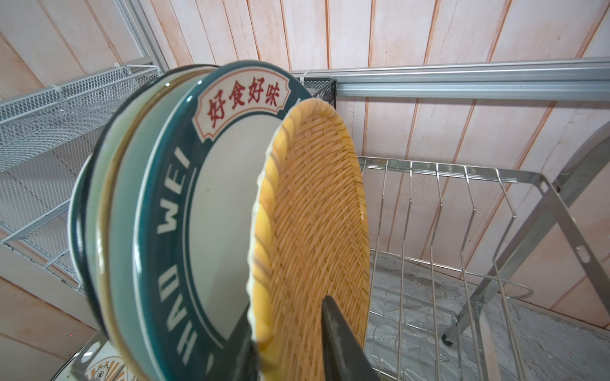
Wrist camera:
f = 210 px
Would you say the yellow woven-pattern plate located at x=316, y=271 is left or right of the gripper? Confirmed: right.
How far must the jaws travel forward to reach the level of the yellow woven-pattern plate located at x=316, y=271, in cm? 3.8 centimeters forward.
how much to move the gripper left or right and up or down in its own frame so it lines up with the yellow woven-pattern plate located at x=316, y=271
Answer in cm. Move 1.8 centimeters right and 2.0 centimeters down.
